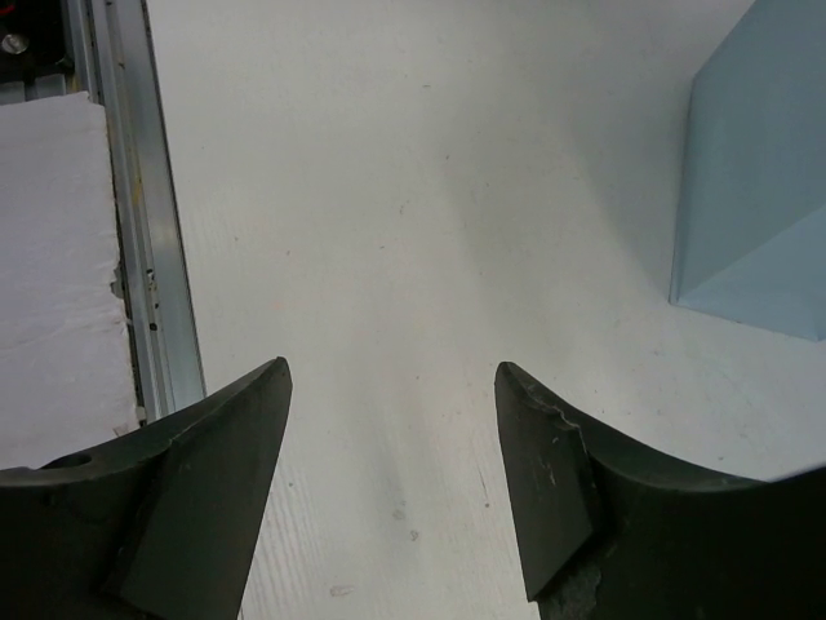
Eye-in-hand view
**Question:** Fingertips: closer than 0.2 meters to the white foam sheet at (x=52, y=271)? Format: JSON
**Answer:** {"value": false}

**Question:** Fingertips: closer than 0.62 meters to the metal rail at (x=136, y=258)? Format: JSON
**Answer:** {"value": true}

